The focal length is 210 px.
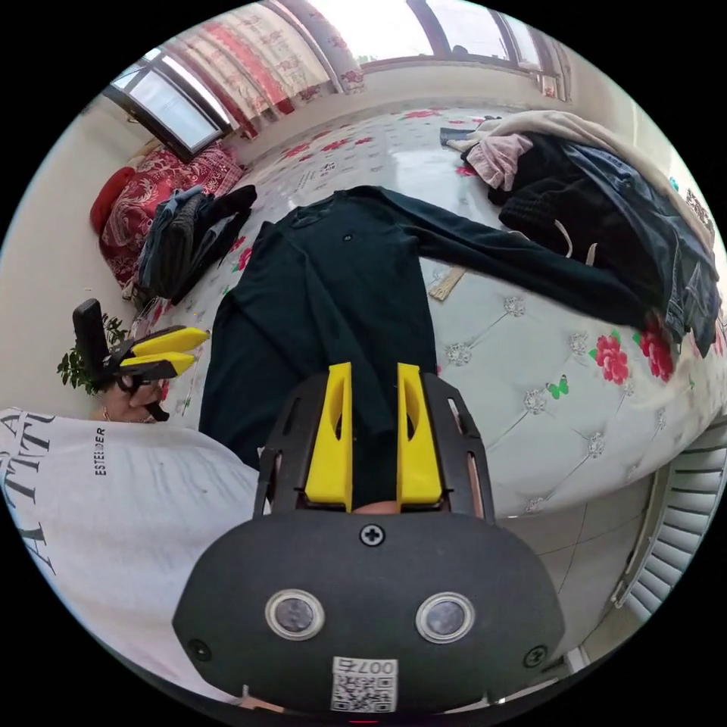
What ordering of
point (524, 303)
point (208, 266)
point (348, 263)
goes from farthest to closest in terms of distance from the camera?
point (208, 266)
point (348, 263)
point (524, 303)

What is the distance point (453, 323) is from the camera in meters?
0.358

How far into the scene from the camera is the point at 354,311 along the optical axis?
0.409m

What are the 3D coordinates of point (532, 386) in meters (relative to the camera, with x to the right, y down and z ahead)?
(0.280, 0.029, 0.281)

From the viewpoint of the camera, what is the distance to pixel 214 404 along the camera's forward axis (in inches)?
18.16

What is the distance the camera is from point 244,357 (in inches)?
18.76

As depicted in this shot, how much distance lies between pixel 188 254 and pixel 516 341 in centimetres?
117.3

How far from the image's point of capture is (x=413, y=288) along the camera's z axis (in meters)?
0.387

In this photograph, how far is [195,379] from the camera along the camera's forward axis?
0.574m

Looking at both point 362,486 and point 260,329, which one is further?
point 260,329

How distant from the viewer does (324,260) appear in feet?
1.616

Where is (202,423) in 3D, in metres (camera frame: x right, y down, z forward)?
(-0.415, 0.142, 0.453)

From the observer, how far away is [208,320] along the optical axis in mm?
636

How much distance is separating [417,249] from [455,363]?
265mm

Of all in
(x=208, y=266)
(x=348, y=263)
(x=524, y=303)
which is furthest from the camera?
(x=208, y=266)

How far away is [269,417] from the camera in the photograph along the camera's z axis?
40.6 cm

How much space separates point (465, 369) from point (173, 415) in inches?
35.67

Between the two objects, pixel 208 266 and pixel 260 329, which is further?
pixel 208 266

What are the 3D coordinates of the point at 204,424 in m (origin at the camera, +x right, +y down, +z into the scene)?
(-0.405, 0.143, 0.450)

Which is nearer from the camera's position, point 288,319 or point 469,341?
point 469,341

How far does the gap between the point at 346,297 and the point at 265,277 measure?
0.308 meters

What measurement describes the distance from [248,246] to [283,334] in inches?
22.45

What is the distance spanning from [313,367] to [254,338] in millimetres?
204
